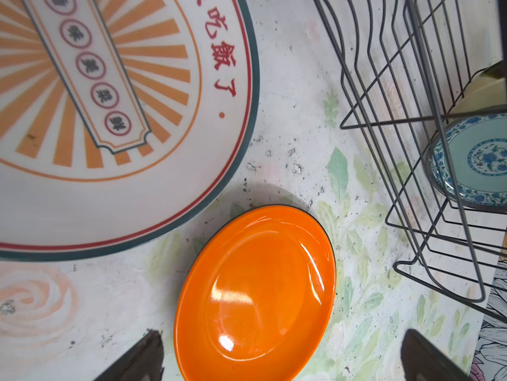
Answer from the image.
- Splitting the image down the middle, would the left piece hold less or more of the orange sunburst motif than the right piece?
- more
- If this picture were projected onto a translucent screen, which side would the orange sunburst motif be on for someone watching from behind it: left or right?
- right
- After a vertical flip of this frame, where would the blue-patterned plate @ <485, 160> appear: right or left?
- right
